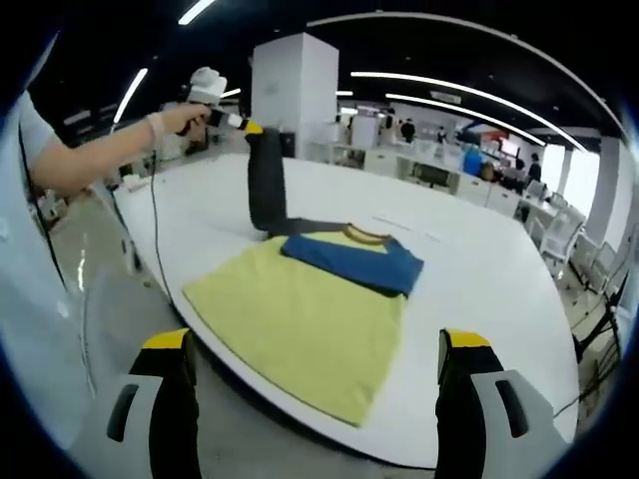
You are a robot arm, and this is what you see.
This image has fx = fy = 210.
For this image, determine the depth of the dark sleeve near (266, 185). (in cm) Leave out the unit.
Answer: 45.6
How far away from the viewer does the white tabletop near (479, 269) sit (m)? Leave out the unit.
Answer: 0.430
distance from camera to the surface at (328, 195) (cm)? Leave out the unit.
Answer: 81.9
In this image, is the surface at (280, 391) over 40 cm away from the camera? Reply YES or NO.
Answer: NO
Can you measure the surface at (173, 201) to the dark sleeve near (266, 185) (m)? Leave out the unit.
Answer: 0.594
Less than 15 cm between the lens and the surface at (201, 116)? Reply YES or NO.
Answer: NO
